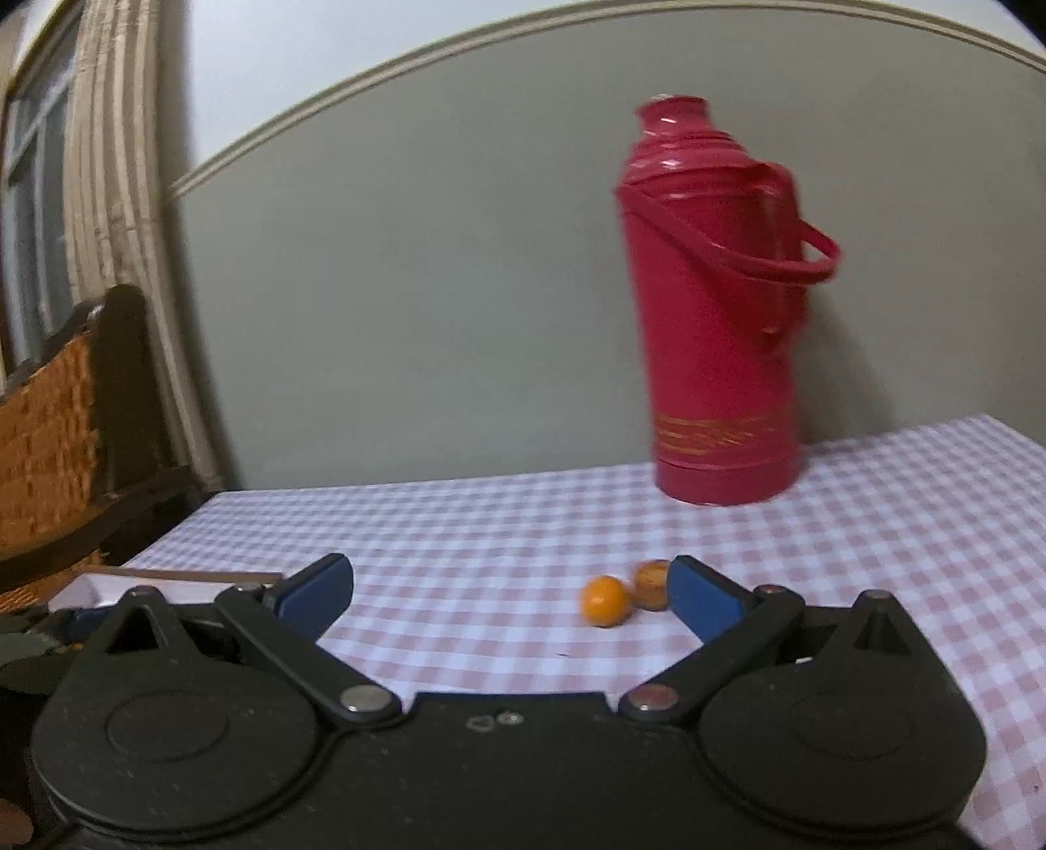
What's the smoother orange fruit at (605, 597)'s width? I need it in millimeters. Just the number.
31
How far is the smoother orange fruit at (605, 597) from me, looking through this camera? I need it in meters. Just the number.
0.283
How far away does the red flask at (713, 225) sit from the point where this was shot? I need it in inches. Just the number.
12.9
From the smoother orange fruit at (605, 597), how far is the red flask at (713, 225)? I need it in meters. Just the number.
0.284
